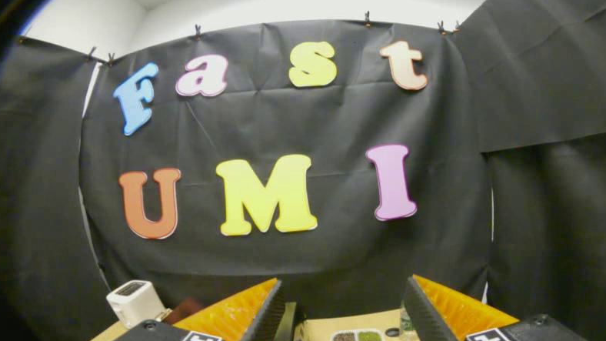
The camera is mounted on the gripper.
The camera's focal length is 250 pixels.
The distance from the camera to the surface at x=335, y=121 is 934 mm.
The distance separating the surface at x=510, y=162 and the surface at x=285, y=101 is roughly 915 mm.
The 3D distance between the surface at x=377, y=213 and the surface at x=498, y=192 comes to 519 mm.
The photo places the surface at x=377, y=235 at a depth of 814 mm.
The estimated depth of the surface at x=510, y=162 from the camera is 675 mm.
